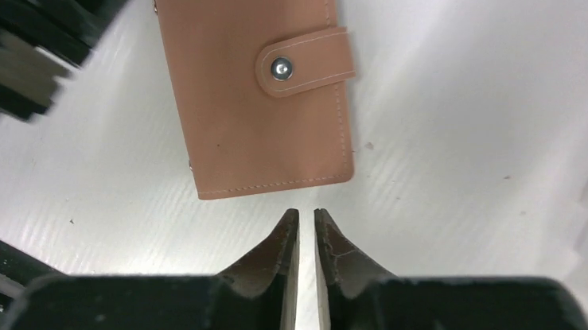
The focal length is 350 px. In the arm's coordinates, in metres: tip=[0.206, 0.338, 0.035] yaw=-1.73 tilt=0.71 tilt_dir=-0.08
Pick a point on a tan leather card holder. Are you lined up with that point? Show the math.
Tan leather card holder: at (248, 33)
Spot straight below the gripper: (309, 199)
Error right in the picture ≈ -0.025 m
Error up in the picture ≈ 0.077 m
Picture right, in the arm's axes = (cos(yaw), sin(yaw)) = (cos(-1.73), sin(-1.73)) = (-0.159, -0.987)
Picture up, in the arm's axes = (-sin(yaw), cos(yaw)) = (0.987, -0.159)
Move = error right * picture right + error up * picture up = -0.025 * (-0.159, -0.987) + 0.077 * (0.987, -0.159) = (0.080, 0.012) m
Target = tip + move = (0.206, 0.338) + (0.080, 0.012) = (0.286, 0.350) m
Length of the move = sqrt(0.080^2 + 0.012^2) = 0.081 m
Lined up (within 0.02 m)? 0.081 >= 0.02, so no
